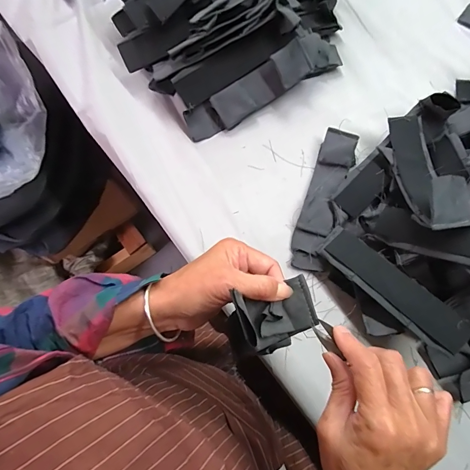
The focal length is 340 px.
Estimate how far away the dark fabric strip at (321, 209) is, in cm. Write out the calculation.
Endpoints: (343, 131), (302, 270)
Physical span: about 19.3 cm
Span in the image = sqrt((343 - 302)^2 + (270 - 131)^2) = 145 px
Distance = focal length * physical span / span in the image = 340 * 19.3 / 145 = 45.3 cm
